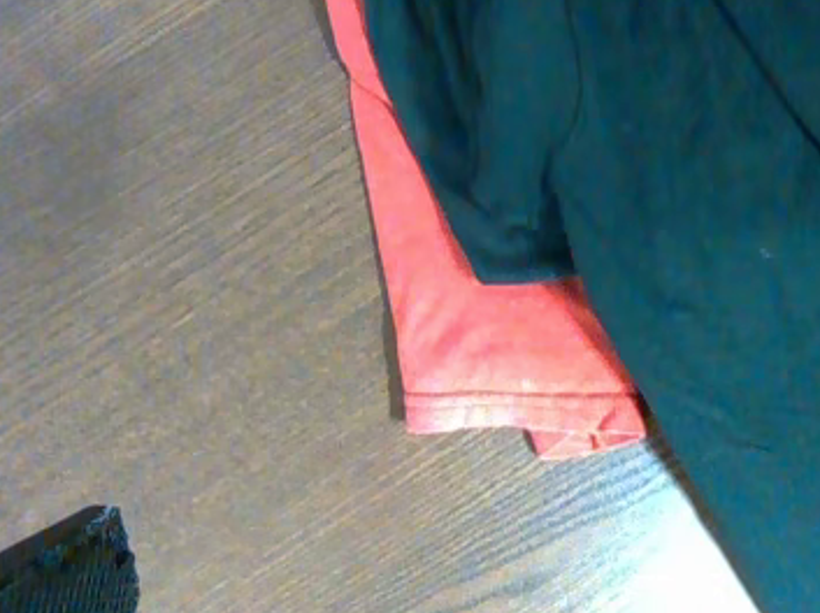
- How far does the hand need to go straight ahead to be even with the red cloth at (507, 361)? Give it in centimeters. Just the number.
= 18.6
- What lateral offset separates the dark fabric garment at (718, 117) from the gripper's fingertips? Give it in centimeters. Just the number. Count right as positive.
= 8.9
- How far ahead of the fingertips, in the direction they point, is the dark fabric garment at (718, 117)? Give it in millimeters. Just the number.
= 216
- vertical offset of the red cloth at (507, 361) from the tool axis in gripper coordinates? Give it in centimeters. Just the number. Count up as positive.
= -8.5
